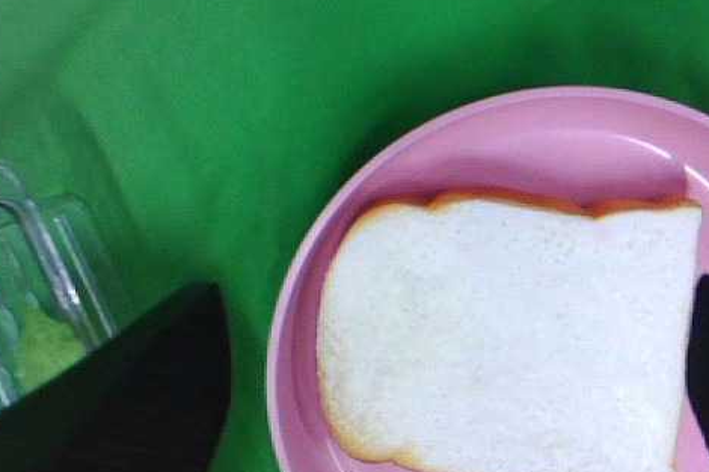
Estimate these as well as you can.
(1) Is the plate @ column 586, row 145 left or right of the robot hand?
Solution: right
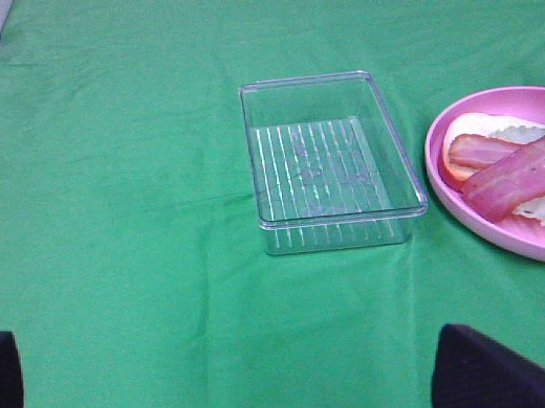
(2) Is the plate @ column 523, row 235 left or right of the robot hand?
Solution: right
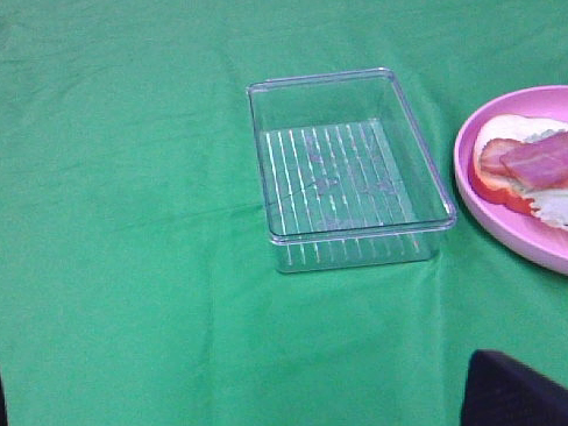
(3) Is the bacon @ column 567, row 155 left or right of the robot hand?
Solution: right
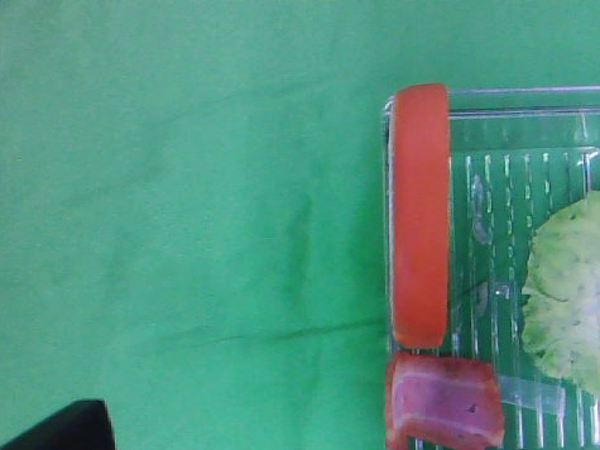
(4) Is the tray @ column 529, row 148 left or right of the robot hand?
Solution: right
